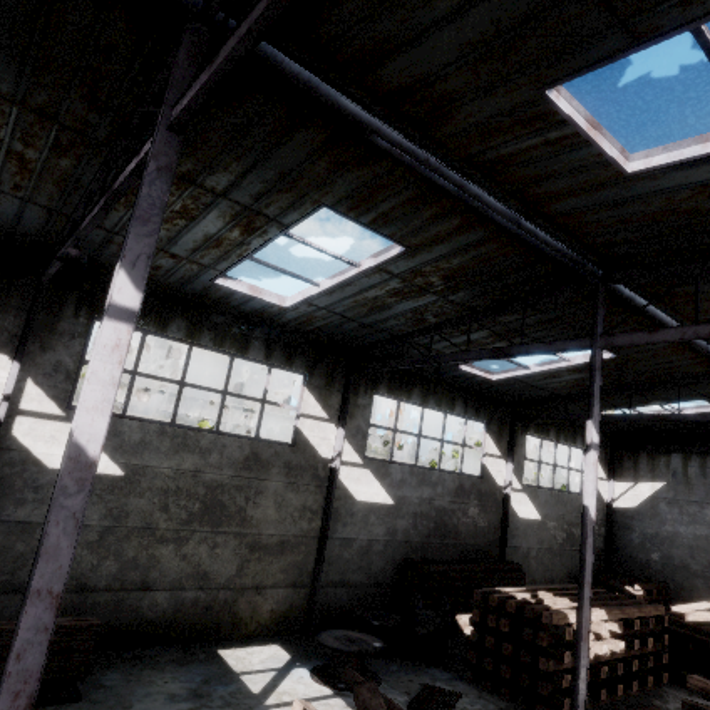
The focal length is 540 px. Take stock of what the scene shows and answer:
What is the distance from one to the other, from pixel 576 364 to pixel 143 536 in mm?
12258

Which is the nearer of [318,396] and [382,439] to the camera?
[318,396]

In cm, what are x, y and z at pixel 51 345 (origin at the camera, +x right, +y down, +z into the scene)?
(-629, -21, 1172)

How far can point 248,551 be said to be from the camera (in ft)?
45.6

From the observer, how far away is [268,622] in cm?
1406

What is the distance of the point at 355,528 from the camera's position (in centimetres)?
1589

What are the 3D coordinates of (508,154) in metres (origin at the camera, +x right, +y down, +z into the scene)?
(2.04, -2.64, 6.89)

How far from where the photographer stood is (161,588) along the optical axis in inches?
497

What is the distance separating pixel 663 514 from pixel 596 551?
335cm

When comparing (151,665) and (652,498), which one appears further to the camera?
(652,498)

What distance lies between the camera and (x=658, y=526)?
22470mm

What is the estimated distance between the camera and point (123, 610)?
12.1 metres

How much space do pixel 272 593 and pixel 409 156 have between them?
11650mm

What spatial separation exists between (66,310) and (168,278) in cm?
215

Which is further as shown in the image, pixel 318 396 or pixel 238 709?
pixel 318 396

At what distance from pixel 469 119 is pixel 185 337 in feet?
30.3

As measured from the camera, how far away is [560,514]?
72.4ft

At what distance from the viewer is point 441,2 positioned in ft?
15.6

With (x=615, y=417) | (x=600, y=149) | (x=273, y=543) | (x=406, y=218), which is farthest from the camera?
(x=615, y=417)

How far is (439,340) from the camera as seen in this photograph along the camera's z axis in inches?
578

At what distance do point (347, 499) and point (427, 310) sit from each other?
21.1ft

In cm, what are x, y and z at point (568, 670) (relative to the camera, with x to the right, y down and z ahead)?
(474, 694, 1156)

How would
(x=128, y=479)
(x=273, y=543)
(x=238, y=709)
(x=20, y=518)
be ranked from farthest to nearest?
1. (x=273, y=543)
2. (x=128, y=479)
3. (x=20, y=518)
4. (x=238, y=709)
